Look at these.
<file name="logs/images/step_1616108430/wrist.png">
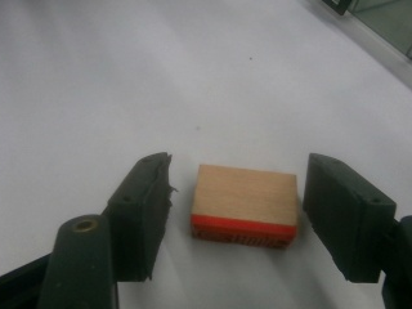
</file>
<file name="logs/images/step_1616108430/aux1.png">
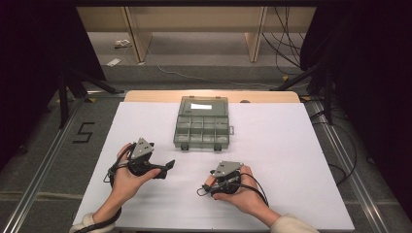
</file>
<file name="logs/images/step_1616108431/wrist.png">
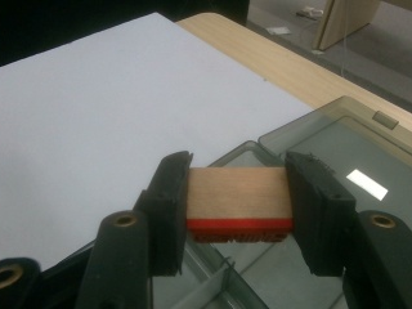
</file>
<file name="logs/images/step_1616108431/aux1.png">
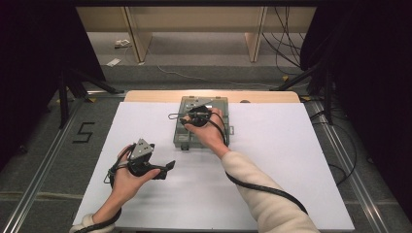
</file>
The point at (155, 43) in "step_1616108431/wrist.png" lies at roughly 33.4 cm from the camera.
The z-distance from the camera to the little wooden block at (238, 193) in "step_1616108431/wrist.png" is 9.0 cm.
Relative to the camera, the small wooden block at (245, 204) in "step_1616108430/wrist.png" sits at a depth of 8.4 cm.
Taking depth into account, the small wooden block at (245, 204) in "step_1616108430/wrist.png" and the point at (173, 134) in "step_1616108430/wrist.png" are 5.7 cm apart.
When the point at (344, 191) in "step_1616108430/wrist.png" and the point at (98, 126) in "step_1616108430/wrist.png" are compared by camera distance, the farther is the point at (98, 126) in "step_1616108430/wrist.png".
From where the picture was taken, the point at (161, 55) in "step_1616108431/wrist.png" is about 31.8 cm away.
